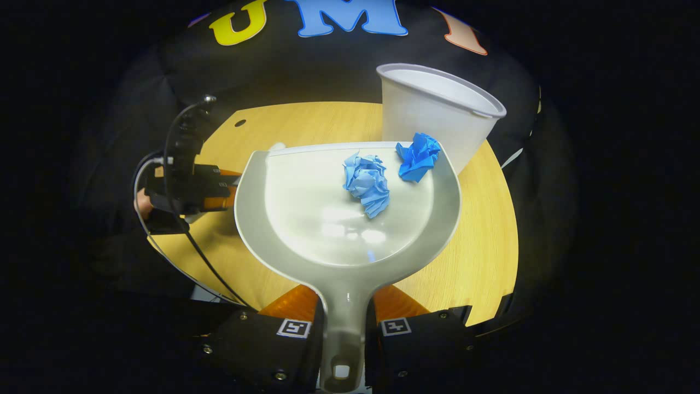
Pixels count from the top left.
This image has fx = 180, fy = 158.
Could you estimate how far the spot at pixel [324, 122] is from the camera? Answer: 45.8 centimeters from the camera.
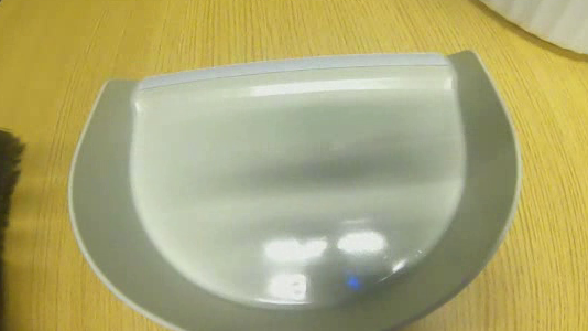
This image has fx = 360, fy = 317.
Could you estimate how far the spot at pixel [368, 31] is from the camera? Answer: 21.5 centimeters from the camera.
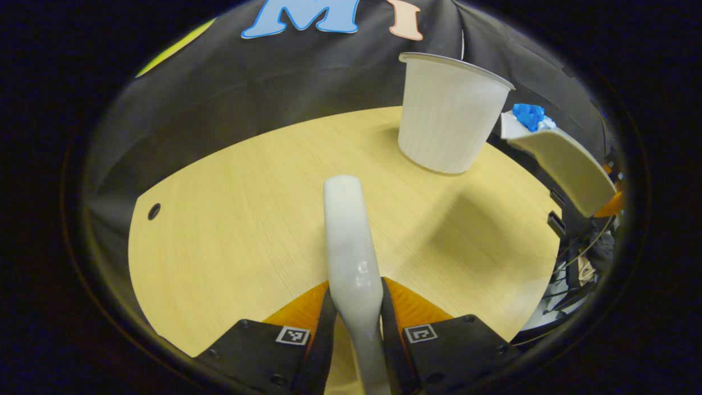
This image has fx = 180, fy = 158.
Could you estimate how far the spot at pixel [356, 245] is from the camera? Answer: 12.9 centimeters from the camera.
